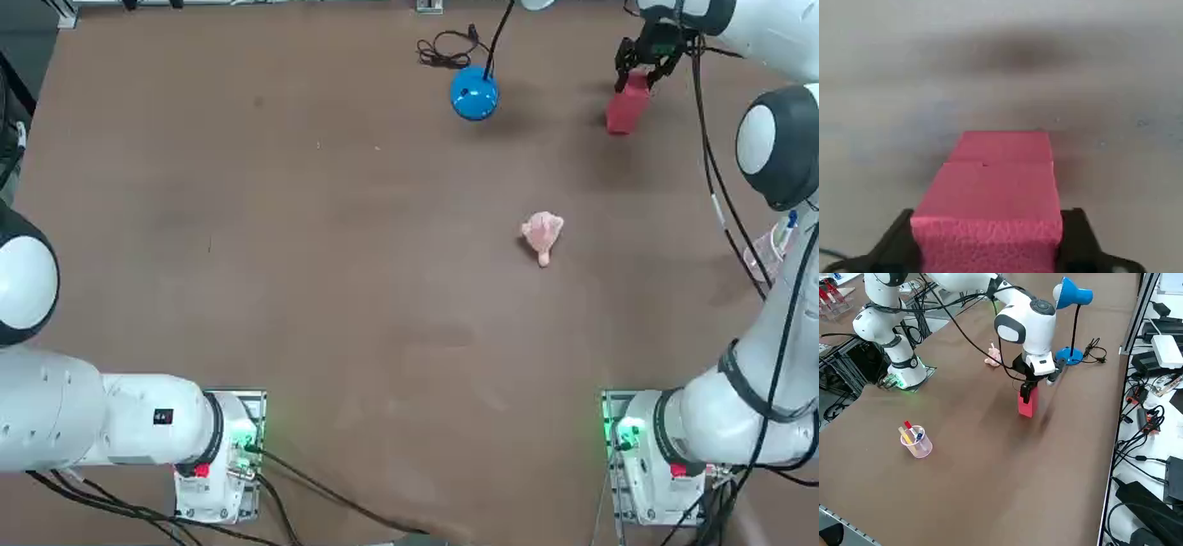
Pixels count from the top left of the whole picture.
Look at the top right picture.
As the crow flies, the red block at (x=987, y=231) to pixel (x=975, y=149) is 9.8 centimeters.
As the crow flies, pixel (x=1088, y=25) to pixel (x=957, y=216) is 16.0 centimeters.
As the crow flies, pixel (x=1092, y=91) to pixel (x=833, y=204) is 22.1 centimeters.
